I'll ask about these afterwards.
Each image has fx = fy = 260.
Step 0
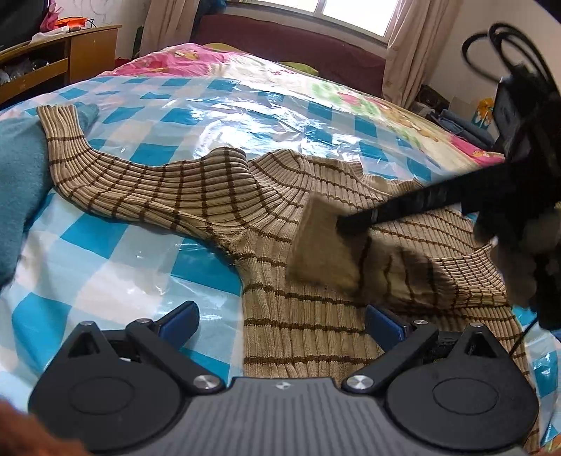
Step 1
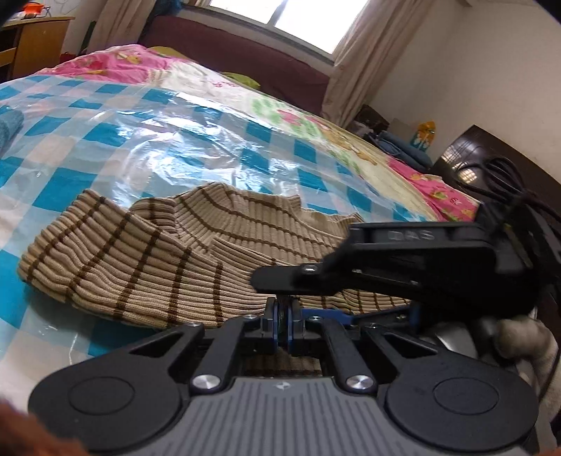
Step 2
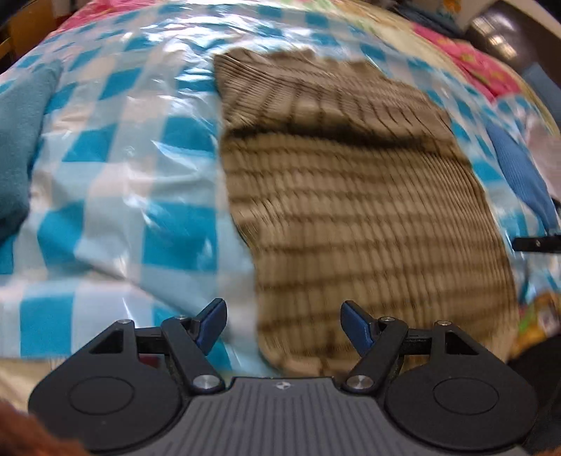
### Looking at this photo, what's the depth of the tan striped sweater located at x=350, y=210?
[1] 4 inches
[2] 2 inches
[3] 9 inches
3

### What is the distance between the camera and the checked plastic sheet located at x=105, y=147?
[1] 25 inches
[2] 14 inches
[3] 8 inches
3

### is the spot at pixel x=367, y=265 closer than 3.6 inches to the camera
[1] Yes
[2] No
2

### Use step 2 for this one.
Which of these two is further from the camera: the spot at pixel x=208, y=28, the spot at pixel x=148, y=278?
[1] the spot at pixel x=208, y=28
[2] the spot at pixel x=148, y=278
1

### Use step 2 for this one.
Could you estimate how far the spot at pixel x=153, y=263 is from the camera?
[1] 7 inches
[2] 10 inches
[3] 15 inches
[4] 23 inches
1

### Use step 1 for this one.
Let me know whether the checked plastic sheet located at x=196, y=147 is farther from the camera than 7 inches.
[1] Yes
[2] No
1

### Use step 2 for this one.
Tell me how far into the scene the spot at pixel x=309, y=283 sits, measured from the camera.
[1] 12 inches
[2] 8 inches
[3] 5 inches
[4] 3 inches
2

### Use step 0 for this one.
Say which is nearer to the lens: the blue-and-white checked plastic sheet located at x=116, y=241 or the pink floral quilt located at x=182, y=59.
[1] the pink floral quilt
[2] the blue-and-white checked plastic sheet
2

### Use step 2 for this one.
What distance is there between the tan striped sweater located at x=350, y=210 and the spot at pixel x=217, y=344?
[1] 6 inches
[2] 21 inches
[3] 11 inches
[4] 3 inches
1

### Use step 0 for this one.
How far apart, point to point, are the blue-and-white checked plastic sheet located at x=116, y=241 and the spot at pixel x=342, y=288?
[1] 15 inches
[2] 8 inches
2

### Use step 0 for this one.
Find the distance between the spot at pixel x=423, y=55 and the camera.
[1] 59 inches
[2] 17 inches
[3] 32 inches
1

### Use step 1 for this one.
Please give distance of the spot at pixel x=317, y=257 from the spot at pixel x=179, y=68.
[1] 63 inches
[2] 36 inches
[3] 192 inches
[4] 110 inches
2

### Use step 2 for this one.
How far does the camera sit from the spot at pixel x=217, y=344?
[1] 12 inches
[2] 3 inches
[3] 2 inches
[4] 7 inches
4

